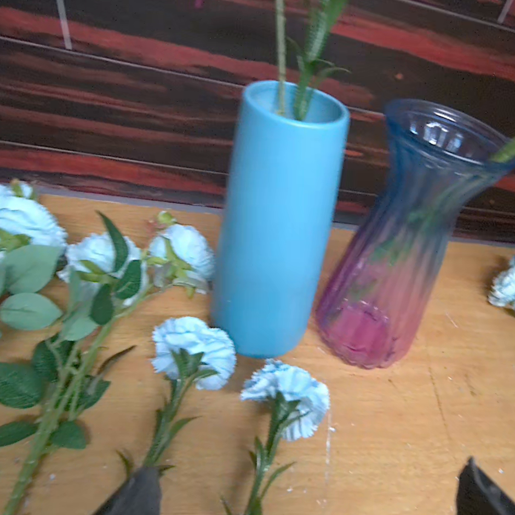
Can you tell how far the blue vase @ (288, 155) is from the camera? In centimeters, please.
Roughly 23.1 cm.
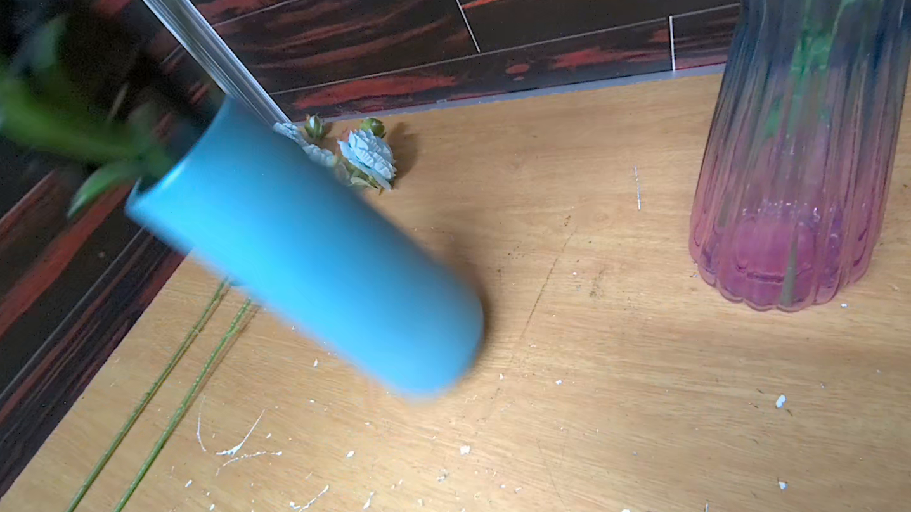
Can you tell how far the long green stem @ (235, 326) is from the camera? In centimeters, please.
Roughly 48.5 cm.
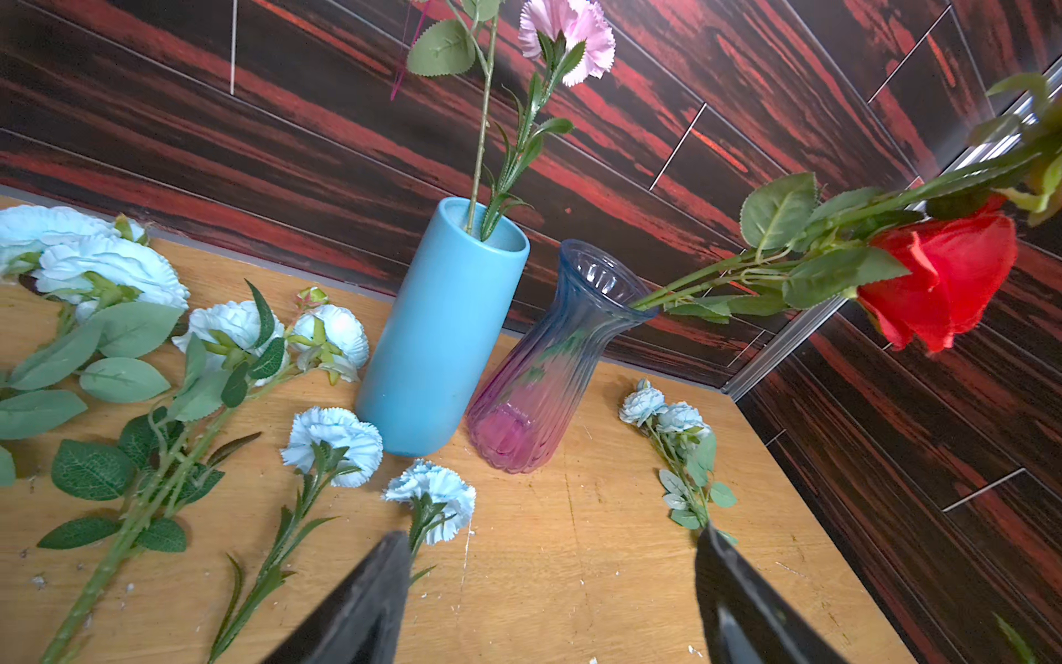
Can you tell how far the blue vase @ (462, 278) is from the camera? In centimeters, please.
Roughly 25.6 cm.
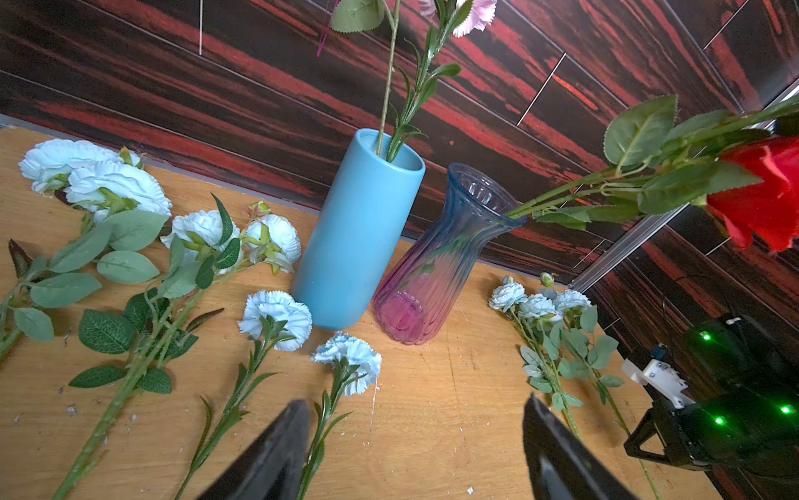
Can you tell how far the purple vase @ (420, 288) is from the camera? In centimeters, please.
Roughly 33.9 cm.
